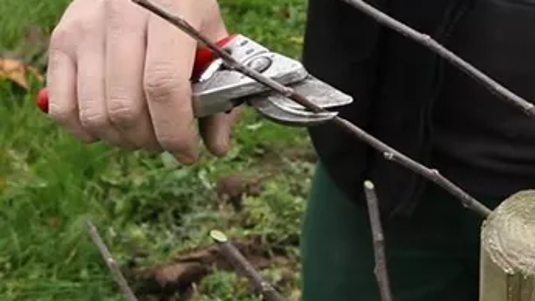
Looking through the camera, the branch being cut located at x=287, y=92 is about 4 ft away.
